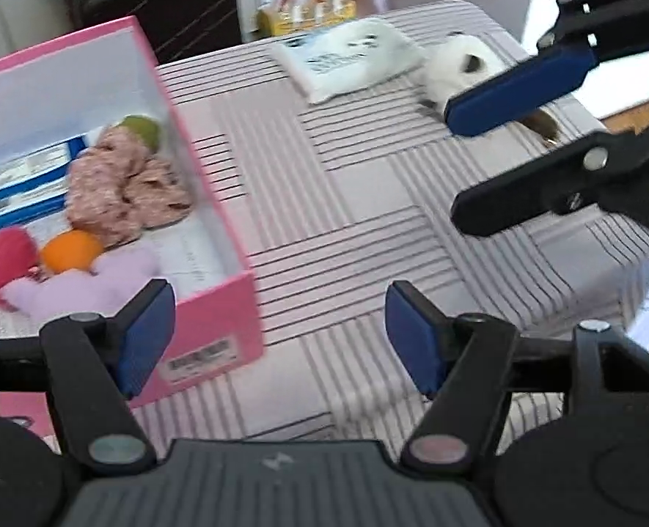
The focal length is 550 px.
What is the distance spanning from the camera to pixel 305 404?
0.346 m

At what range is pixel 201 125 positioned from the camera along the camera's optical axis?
48.7 centimetres

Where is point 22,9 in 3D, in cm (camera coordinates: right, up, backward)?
(-67.0, 54.4, -98.1)

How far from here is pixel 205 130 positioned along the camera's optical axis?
48.1cm

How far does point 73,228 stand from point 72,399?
0.341 meters

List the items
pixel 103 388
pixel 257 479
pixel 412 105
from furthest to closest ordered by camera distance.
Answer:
pixel 412 105
pixel 103 388
pixel 257 479

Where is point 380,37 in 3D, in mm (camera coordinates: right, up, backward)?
(61, 231, -529)

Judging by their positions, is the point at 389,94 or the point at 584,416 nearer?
the point at 584,416

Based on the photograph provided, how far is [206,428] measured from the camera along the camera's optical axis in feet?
1.099

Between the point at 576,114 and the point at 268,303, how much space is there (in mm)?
360

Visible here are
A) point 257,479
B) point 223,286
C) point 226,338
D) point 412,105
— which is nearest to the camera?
point 257,479

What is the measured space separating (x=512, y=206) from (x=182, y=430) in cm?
26.5

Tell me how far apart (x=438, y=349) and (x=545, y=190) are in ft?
0.186

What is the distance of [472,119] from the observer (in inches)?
7.75

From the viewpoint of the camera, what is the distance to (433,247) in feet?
1.358

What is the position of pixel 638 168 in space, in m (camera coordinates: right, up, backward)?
(0.077, 0.020, -0.117)

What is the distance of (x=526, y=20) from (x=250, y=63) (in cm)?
71.8

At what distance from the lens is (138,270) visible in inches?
14.10

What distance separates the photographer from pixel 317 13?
132.1 centimetres

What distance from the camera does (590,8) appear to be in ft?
0.567

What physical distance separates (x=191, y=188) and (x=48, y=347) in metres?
0.306

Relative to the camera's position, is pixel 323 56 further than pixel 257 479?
Yes

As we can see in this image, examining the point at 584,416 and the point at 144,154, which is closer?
the point at 584,416
